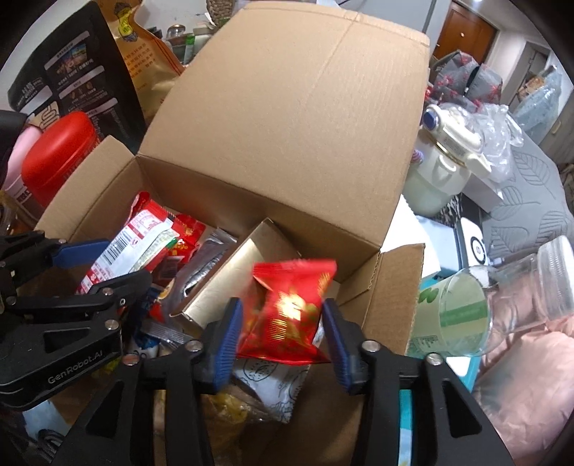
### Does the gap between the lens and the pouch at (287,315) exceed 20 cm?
No

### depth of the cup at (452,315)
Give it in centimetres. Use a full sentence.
The distance between the lens and the cup at (452,315) is 10.7 cm.

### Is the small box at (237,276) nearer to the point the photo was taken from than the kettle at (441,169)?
Yes

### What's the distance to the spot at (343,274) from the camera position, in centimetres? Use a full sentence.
The depth of the spot at (343,274) is 19.5 cm.

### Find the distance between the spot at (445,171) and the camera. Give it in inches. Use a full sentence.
The camera sees the spot at (445,171) at a depth of 7.3 in.

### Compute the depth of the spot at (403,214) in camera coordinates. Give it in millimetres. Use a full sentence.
The spot at (403,214) lies at roughly 194 mm from the camera.

